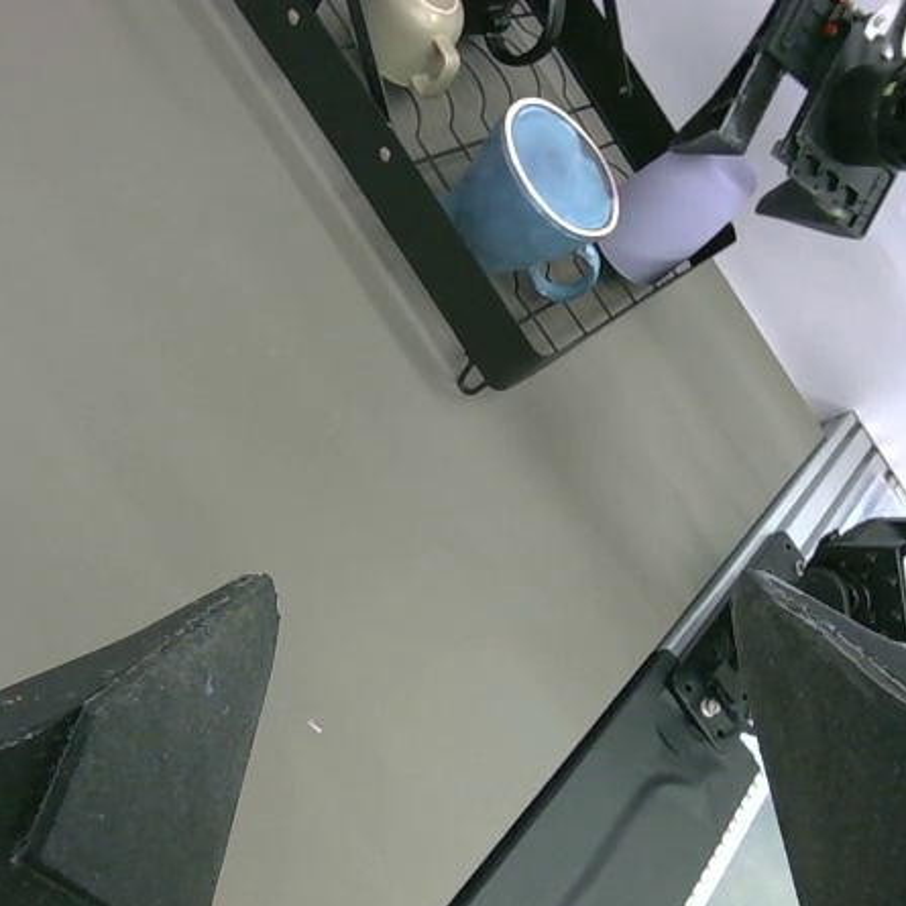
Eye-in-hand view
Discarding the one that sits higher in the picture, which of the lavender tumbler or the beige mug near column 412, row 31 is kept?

the lavender tumbler

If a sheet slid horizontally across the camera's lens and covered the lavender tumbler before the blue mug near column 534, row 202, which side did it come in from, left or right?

right

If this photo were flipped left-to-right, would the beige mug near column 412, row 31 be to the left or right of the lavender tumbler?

right

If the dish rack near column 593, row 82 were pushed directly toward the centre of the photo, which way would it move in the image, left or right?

left

